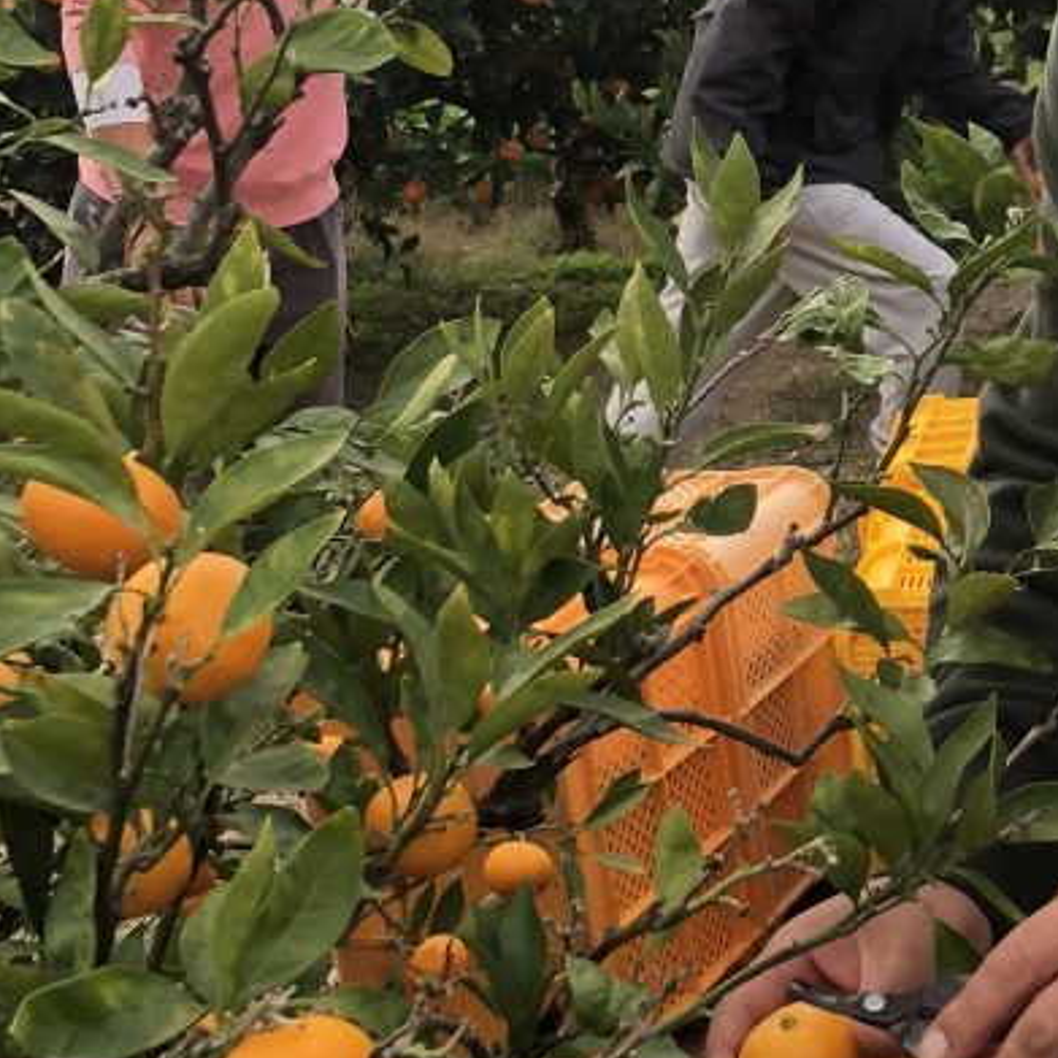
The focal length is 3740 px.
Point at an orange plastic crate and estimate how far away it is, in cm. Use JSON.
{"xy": [680, 772], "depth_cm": 230.7}
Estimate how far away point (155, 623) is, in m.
1.080
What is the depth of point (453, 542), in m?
1.210
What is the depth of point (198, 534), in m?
1.085
